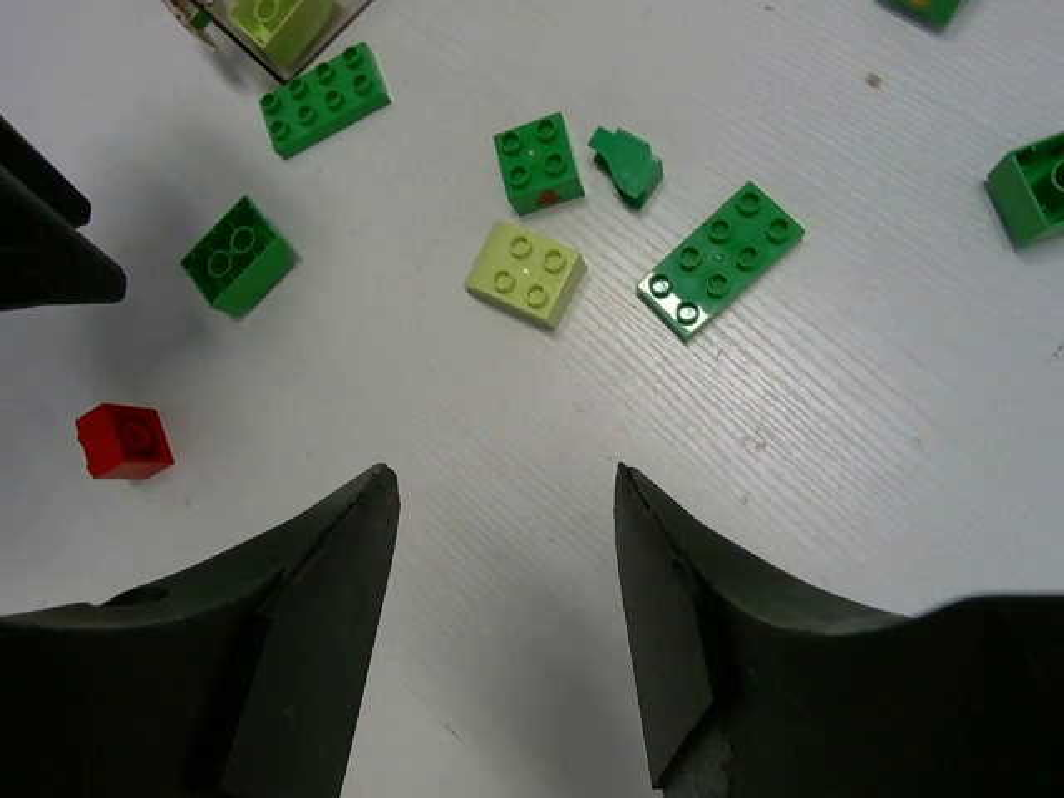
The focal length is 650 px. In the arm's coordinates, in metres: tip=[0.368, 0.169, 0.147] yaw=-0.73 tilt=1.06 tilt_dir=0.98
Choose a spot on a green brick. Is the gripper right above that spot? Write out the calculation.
Green brick: pixel (740, 241)
Going straight down, the gripper lands at: (591, 494)
Offset right in the image ≈ 0.064 m
Offset up in the image ≈ 0.101 m
Image right, in the arm's axes = (cos(yaw), sin(yaw)) = (cos(-0.73), sin(-0.73)) = (0.745, -0.667)
Image up, in the arm's axes = (-sin(yaw), cos(yaw)) = (0.667, 0.745)
Move = offset right × image right + offset up × image up = 0.064 × (0.745, -0.667) + 0.101 × (0.667, 0.745) = (0.115, 0.033) m
Target = tip + move = (0.368, 0.169) + (0.115, 0.033) = (0.483, 0.202) m
Length of the move = √(0.115² + 0.033²) = 0.120 m
Lined up (within 0.02 m)? 0.120 ≥ 0.02, so no
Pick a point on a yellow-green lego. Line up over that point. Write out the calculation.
Yellow-green lego: pixel (526, 273)
Going straight down, the gripper lands at: (591, 494)
Offset right in the image ≈ -0.024 m
Offset up in the image ≈ 0.091 m
Image right, in the arm's axes = (cos(yaw), sin(yaw)) = (cos(-0.73), sin(-0.73)) = (0.745, -0.667)
Image up, in the arm's axes = (-sin(yaw), cos(yaw)) = (0.667, 0.745)
Move = offset right × image right + offset up × image up = -0.024 × (0.745, -0.667) + 0.091 × (0.667, 0.745) = (0.043, 0.084) m
Target = tip + move = (0.368, 0.169) + (0.043, 0.084) = (0.411, 0.253) m
Length of the move = √(0.043² + 0.084²) = 0.094 m
Lined up before the move (within 0.02 m)? 0.094 ≥ 0.02, so no
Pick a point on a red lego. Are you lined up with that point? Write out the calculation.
Red lego: pixel (123, 439)
Going straight down, the gripper lands at: (591, 494)
Offset right in the image ≈ -0.220 m
Offset up in the image ≈ 0.023 m
Image right, in the arm's axes = (cos(yaw), sin(yaw)) = (cos(-0.73), sin(-0.73)) = (0.745, -0.667)
Image up, in the arm's axes = (-sin(yaw), cos(yaw)) = (0.667, 0.745)
Move = offset right × image right + offset up × image up = -0.220 × (0.745, -0.667) + 0.023 × (0.667, 0.745) = (-0.149, 0.164) m
Target = tip + move = (0.368, 0.169) + (-0.149, 0.164) = (0.219, 0.333) m
Length of the move = √((-0.149)² + 0.164²) = 0.222 m
Lined up (within 0.02 m)? 0.222 ≥ 0.02, so no
